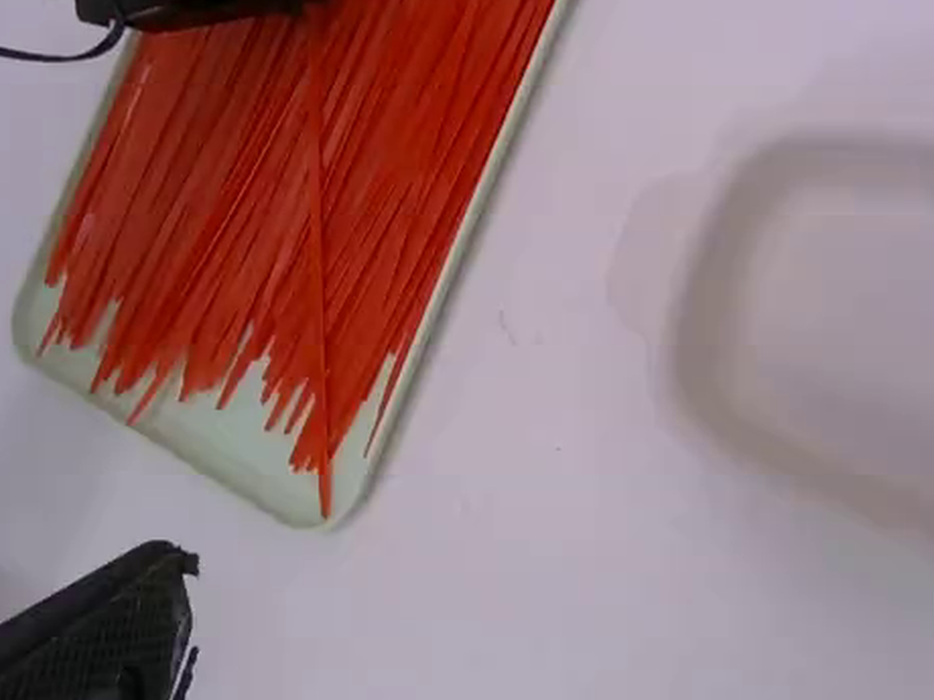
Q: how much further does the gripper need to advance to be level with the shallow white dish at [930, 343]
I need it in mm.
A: 194 millimeters or so.
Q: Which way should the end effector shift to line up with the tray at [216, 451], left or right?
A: Should be left.
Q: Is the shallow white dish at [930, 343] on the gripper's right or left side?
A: The shallow white dish at [930, 343]? right.
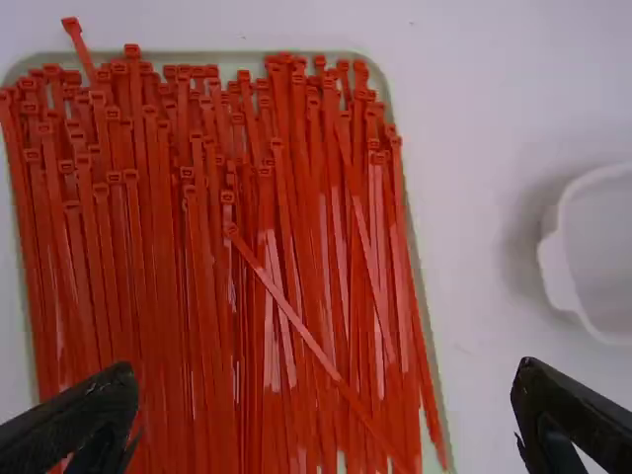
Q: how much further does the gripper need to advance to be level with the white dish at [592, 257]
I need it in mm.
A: 241 millimeters or so.
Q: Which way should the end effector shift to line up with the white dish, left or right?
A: Should be right.
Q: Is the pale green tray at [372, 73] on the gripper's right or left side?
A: The pale green tray? right.
